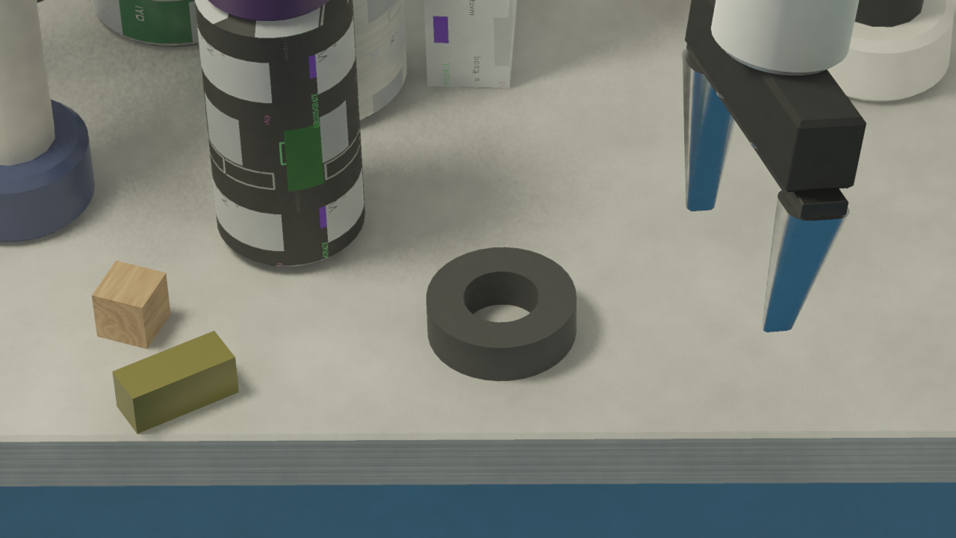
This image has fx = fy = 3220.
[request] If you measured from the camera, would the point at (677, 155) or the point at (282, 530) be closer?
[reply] the point at (677, 155)
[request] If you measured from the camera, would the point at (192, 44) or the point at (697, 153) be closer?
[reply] the point at (697, 153)
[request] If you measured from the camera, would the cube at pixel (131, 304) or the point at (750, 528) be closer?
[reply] the cube at pixel (131, 304)
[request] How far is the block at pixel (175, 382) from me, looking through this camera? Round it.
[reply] 1.3 meters
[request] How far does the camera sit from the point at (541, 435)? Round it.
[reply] 1.3 meters
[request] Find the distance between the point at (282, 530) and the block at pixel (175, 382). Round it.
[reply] 1.1 meters
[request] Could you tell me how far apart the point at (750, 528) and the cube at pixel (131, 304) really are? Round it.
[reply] 1.1 meters
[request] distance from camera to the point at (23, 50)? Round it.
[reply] 1.4 meters
